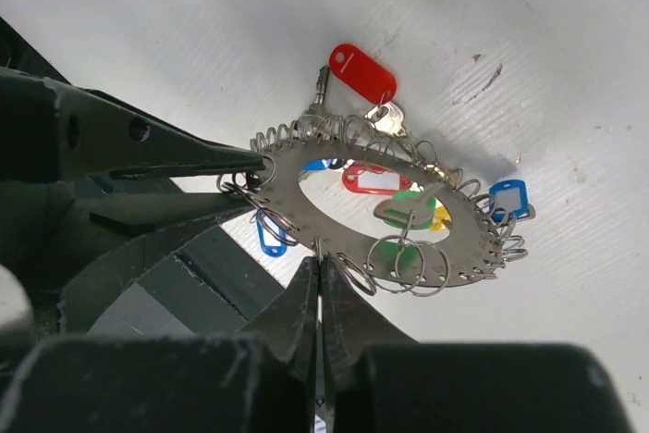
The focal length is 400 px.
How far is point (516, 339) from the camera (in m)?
0.323
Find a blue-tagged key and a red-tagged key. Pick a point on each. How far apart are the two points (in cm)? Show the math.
Blue-tagged key: at (275, 252), depth ≈ 33.8 cm
Red-tagged key: at (357, 69), depth ≈ 25.5 cm
Gap across the image ≈ 13.9 cm
Depth gap = 33.8 - 25.5 = 8.3 cm
Total distance = √(gap across the image² + depth gap²) = √(13.9² + 8.3²) = 16.2 cm
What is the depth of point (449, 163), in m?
0.271
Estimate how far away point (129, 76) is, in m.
0.298
